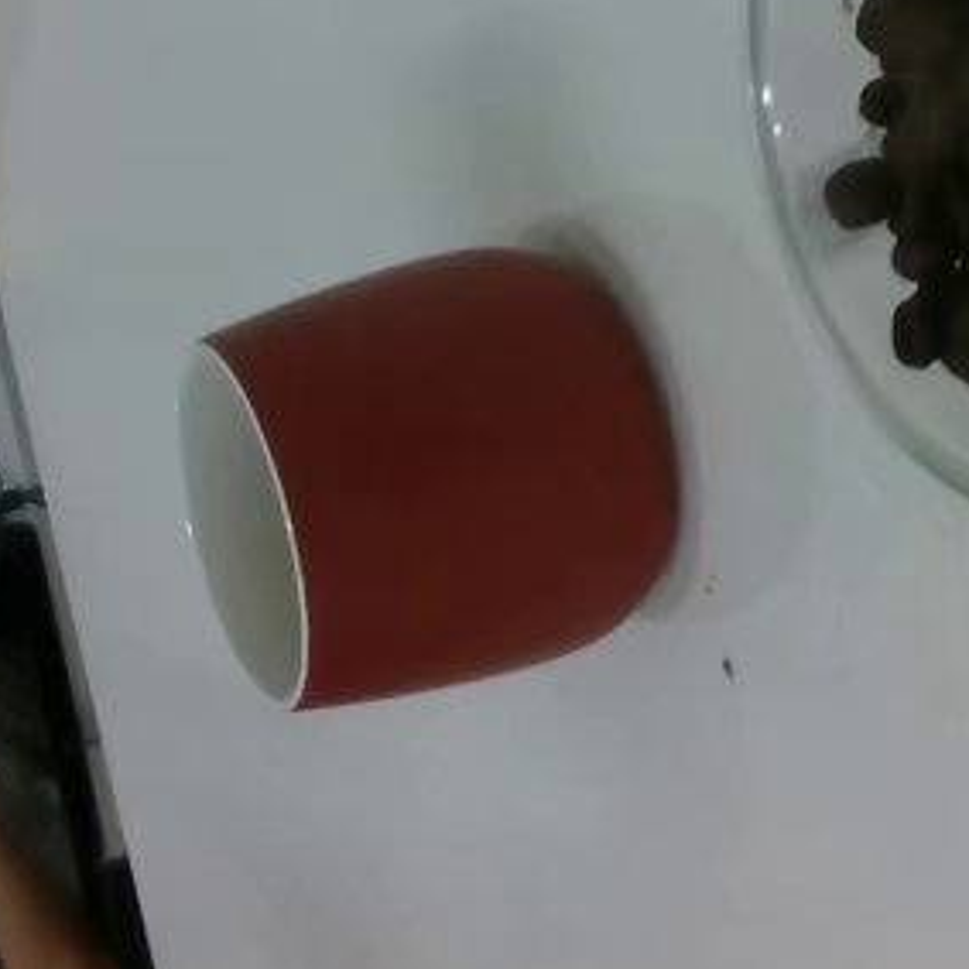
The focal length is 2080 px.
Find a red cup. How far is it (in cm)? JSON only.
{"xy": [433, 477], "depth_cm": 41.0}
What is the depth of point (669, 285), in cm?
43.3
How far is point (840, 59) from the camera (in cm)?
25.0
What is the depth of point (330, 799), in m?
0.719
